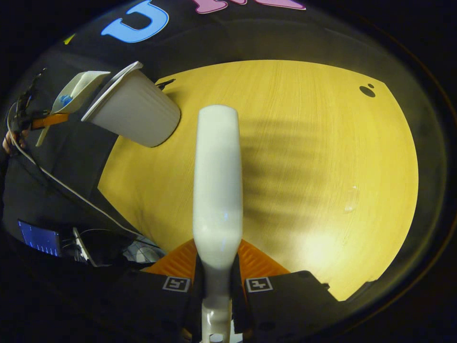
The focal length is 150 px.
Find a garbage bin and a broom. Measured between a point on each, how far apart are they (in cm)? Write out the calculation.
Garbage bin: pixel (134, 114), depth ≈ 31.7 cm
Broom: pixel (217, 181), depth ≈ 9.7 cm
Difference in the image plane ≈ 27.3 cm
Depth difference = 31.7 - 9.7 = 22.0 cm
Straight-line distance = √(difference in the image plane² + depth difference²) = √(27.3² + 22.0²) = 35.1 cm
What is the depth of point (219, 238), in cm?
8.7
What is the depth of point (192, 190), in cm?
34.6
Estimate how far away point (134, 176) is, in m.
0.47
